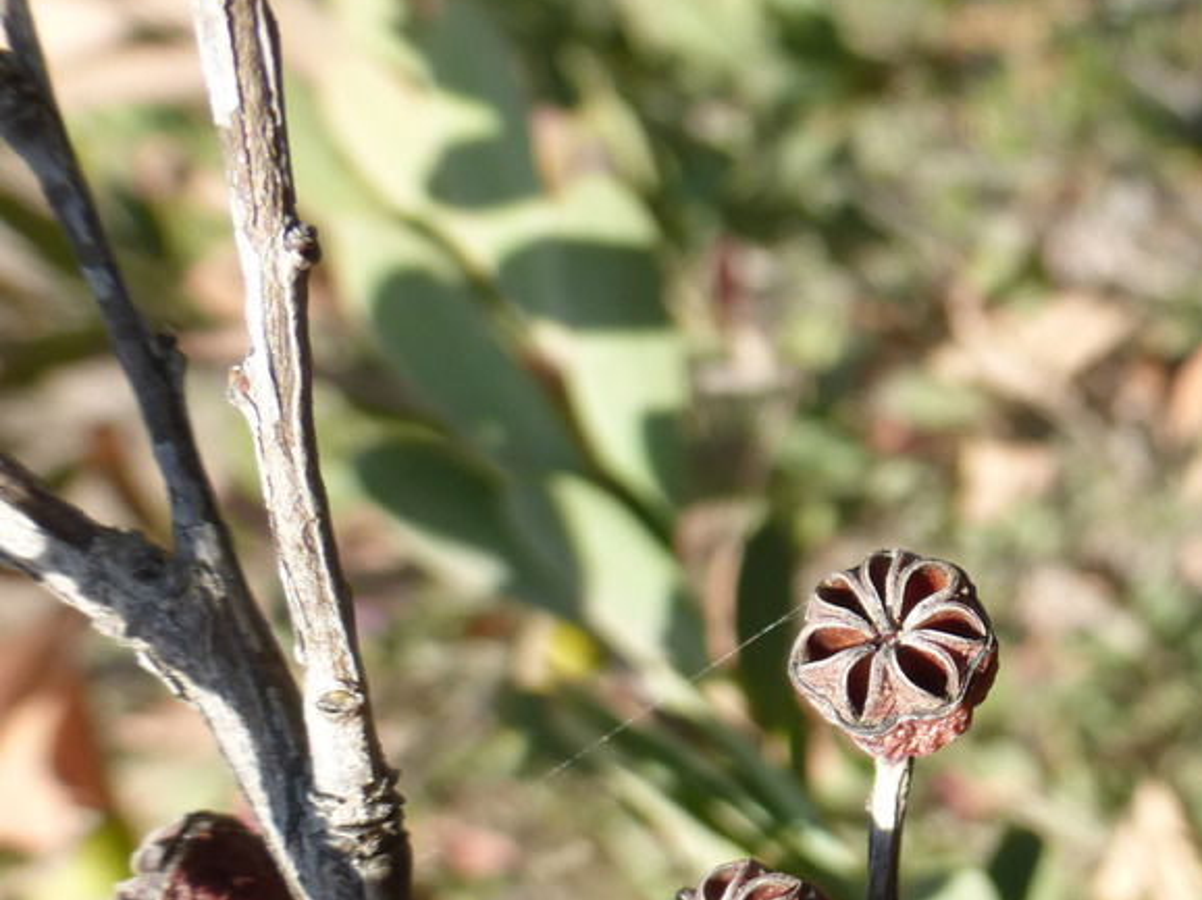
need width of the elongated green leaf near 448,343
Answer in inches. Approx. 0.2 in.
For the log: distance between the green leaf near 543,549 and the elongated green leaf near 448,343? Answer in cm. Approx. 1.2 cm.
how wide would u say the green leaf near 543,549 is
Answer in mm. Approx. 6 mm.
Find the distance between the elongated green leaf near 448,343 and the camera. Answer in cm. Approx. 8.8 cm.
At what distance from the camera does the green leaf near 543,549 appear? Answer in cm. Approx. 8.4 cm.
